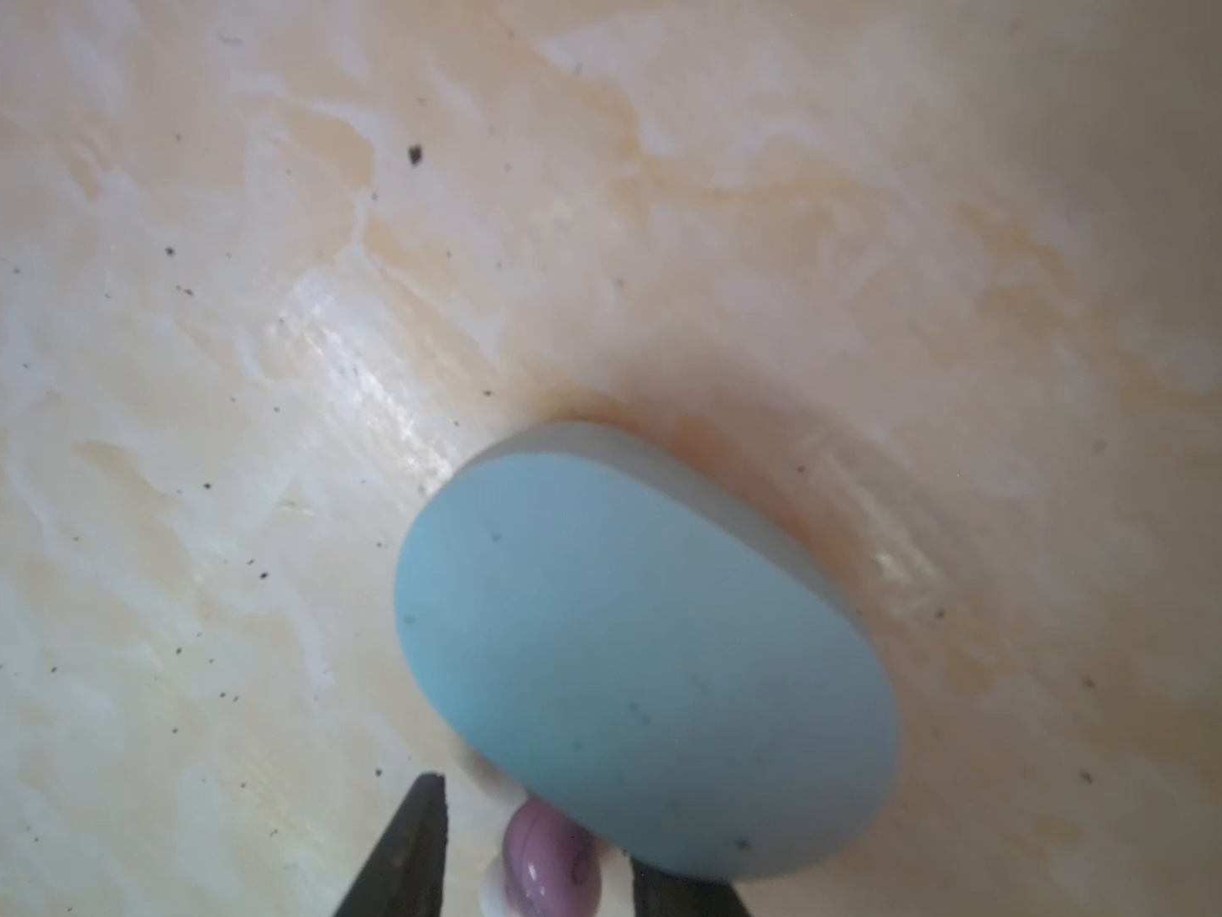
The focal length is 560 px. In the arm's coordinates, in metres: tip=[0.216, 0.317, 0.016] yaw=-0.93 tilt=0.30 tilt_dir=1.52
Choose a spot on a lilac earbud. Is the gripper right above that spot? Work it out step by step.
Lilac earbud: pixel (546, 879)
Going straight down, the gripper lands at: (535, 807)
Gap right in the picture ≈ 0.002 m
Gap up in the picture ≈ -0.007 m
Picture right, in the arm's axes = (cos(yaw), sin(yaw)) = (cos(-0.93), sin(-0.93)) = (0.598, -0.802)
Picture up, in the arm's axes = (-sin(yaw), cos(yaw)) = (0.802, 0.598)
Move = gap right × picture right + gap up × picture up = 0.002 × (0.598, -0.802) + (-0.007) × (0.802, 0.598) = (-0.004, -0.006) m
Target = tip + move = (0.216, 0.317) + (-0.004, -0.006) = (0.212, 0.311) m
Distance to move = √((-0.004)² + (-0.006)²) = 0.007 m
Lined up (within 0.02 m)? 0.007 < 0.02, so yes
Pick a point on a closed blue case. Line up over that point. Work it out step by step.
Closed blue case: pixel (644, 655)
Going straight down, the gripper lands at: (535, 807)
Gap right in the picture ≈ 0.016 m
Gap up in the picture ≈ 0.042 m
Picture right, in the arm's axes = (cos(yaw), sin(yaw)) = (cos(-0.93), sin(-0.93)) = (0.598, -0.802)
Picture up, in the arm's axes = (-sin(yaw), cos(yaw)) = (0.802, 0.598)
Move = gap right × picture right + gap up × picture up = 0.016 × (0.598, -0.802) + 0.042 × (0.802, 0.598) = (0.043, 0.012) m
Target = tip + move = (0.216, 0.317) + (0.043, 0.012) = (0.259, 0.329) m
Distance to move = √(0.043² + 0.012²) = 0.045 m
Lined up before the move (within 0.02 m)? 0.045 ≥ 0.02, so no
